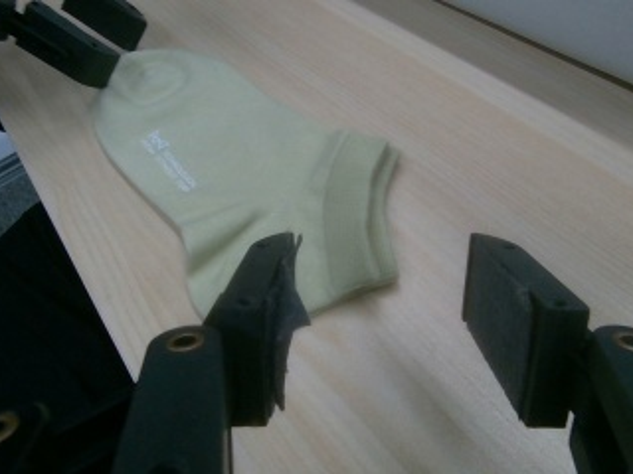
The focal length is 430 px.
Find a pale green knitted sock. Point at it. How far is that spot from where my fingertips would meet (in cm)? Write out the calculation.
Where the fingertips would meet: at (375, 262), depth ≈ 11.2 cm
Pale green knitted sock: at (250, 174), depth ≈ 19.7 cm
Ahead = object depth - fingertip depth = 19.7 - 11.2 = 8.5 cm
Right of the fingertips ≈ -5.1 cm
Down from the fingertips ≈ -3.5 cm
Total distance = √(ahead² + right² + down²) = √(8.5² + (-5.1)² + (-3.5)²) = 10.5 cm
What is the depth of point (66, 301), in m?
0.286
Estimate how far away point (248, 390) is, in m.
0.071
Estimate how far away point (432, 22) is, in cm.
24.7
